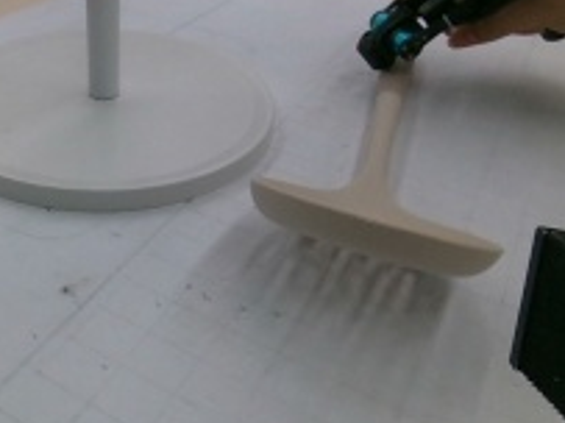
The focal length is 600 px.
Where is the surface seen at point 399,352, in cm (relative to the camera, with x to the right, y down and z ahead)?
(4.4, 5.5, 24.9)

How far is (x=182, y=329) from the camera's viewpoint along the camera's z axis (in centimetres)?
23.5

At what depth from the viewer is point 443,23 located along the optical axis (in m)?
0.433

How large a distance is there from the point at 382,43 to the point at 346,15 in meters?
0.149

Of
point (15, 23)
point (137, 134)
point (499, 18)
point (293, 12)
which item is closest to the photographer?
point (137, 134)

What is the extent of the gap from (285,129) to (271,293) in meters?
0.156

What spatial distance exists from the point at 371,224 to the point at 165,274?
0.294 feet

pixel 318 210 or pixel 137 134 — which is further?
pixel 137 134

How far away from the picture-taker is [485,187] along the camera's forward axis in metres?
0.367

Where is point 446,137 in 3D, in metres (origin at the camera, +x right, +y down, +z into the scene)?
(0.101, -0.047, 0.411)

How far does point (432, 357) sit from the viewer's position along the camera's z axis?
250mm

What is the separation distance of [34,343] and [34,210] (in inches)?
3.43

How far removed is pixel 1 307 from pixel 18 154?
0.101m

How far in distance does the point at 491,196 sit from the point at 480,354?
12.8 centimetres

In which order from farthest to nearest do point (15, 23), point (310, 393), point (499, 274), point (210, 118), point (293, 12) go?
point (293, 12) → point (15, 23) → point (210, 118) → point (499, 274) → point (310, 393)

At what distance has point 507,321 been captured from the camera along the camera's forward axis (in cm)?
27.5

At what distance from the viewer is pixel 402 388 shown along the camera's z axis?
234 mm

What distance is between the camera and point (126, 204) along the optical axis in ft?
0.951

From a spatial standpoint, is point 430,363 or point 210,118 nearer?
point 430,363

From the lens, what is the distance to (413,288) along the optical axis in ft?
0.929

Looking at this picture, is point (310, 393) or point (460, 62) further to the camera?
point (460, 62)

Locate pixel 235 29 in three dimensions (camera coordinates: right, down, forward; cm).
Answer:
(-4.1, -15.4, 51.1)

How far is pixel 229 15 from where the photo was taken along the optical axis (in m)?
0.533
